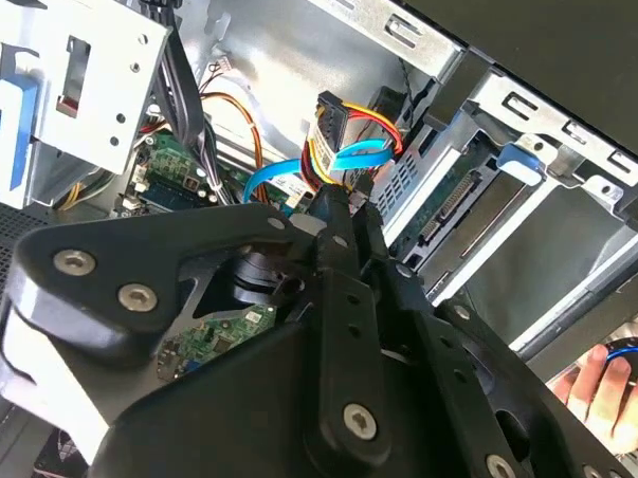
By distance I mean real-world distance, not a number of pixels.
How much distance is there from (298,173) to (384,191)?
7.3 centimetres

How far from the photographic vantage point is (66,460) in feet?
1.038

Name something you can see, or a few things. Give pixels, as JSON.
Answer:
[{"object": "blue data cable", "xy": [356, 155]}, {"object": "disk power wire", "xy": [333, 120]}]

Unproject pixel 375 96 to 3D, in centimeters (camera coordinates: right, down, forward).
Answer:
(3.8, -9.6, 28.4)

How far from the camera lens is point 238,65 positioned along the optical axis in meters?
0.294

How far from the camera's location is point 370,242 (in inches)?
5.40

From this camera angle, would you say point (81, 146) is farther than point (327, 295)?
Yes

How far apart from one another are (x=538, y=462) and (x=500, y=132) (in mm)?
119

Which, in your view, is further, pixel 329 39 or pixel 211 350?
pixel 211 350

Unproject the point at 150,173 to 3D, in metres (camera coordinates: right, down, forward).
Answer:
(-0.130, -0.050, 0.323)

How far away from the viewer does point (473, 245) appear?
0.189 meters

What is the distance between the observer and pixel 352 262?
11.3cm

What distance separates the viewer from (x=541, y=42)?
0.125m

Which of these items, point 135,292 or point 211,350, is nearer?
point 135,292

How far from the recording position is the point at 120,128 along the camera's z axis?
0.510 ft

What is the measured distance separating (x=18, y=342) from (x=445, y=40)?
133 mm

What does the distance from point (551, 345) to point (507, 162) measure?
0.093 meters

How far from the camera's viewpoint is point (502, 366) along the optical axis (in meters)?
0.102
